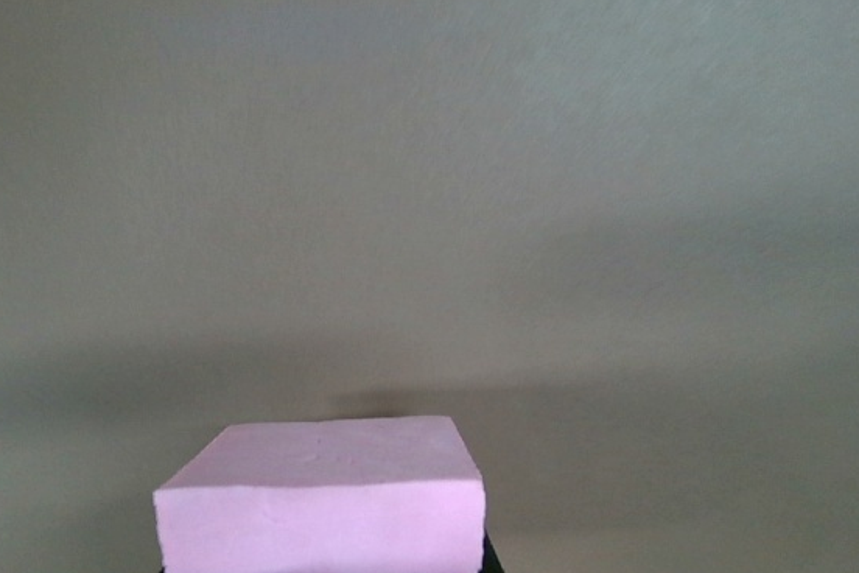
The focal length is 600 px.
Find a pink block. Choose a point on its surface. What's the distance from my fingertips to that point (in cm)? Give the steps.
Where the fingertips would meet: at (340, 537), depth ~ 16.4 cm
Pink block: at (322, 542), depth ~ 11.6 cm
Ahead = object depth - fingertip depth = 11.6 - 16.4 = -4.8 cm
Right of the fingertips ~ 0.0 cm
Down from the fingertips ~ -1.7 cm
Total distance = sqrt(ahead**2 + right**2 + down**2) = sqrt((-4.8)**2 + 0.0**2 + (-1.7)**2) = 5.1 cm
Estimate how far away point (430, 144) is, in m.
0.201
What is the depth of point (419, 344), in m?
0.213
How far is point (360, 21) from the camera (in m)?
0.195
